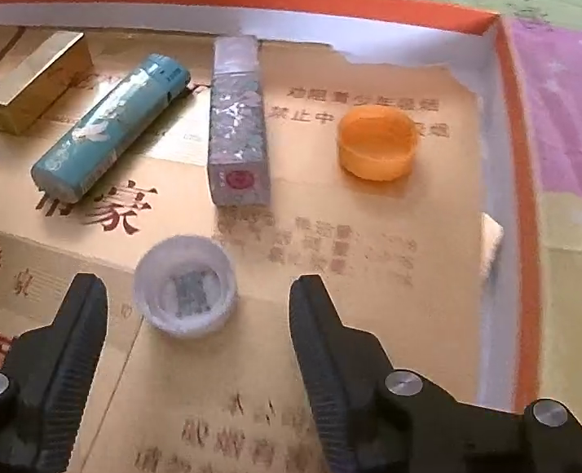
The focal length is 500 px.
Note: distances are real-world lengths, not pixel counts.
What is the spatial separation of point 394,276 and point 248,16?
0.465 feet

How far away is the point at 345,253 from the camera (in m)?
0.164

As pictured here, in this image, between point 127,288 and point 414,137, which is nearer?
point 127,288

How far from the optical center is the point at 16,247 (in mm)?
164

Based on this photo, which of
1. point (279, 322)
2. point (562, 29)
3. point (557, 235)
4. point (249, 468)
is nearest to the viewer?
point (249, 468)

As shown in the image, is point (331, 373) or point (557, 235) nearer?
point (331, 373)

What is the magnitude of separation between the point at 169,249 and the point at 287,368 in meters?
0.050

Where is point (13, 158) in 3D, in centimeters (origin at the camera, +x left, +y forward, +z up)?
(11.6, 18.7, 3.0)

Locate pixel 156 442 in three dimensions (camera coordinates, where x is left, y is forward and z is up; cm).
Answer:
(3.6, 13.3, -6.0)

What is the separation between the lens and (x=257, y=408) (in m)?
0.139

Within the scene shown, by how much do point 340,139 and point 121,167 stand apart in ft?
0.274

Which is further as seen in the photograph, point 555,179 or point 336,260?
point 555,179

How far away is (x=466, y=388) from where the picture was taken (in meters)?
0.140

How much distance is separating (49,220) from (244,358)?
8.9 cm

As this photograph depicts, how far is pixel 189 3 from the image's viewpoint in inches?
8.69

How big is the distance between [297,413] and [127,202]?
0.095m

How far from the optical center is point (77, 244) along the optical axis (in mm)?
165

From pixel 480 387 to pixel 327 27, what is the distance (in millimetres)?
165

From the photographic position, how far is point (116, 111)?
186 millimetres

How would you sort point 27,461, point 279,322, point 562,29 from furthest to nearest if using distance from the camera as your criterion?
point 562,29 → point 279,322 → point 27,461

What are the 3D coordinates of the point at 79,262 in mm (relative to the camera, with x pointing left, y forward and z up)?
(71, 162, -10)

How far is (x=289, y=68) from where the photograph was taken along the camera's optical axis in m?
0.218

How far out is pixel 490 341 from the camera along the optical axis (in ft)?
0.482
